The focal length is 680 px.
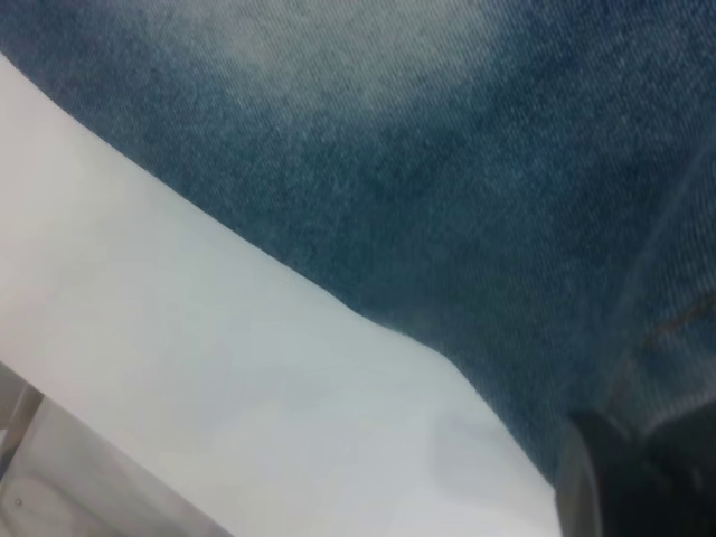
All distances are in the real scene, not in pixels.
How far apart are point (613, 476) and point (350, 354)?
0.133m

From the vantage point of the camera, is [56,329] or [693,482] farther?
[56,329]

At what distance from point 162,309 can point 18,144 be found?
86 mm

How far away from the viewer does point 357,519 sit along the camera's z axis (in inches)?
8.78

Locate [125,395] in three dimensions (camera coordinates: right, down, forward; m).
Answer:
(-0.080, 0.043, 0.241)

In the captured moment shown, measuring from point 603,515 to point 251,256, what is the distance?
163mm

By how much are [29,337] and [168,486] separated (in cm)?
7.5

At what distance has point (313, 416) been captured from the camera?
227mm

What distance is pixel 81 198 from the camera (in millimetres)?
248

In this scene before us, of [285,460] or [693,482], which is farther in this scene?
[285,460]

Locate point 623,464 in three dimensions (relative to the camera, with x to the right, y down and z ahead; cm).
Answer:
(4.1, 2.9, 10.4)

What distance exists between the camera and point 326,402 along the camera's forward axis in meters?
0.226

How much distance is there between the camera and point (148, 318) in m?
0.239

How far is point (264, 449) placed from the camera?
22.9 centimetres

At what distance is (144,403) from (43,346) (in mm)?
46

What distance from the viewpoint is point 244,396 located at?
0.230 metres

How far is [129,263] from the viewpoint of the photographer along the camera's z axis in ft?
0.791

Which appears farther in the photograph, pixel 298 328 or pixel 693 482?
pixel 298 328

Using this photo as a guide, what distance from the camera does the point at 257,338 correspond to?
0.231 meters

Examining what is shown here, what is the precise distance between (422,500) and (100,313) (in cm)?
12.9

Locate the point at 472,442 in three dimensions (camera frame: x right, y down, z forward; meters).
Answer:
(0.039, 0.054, 0.220)
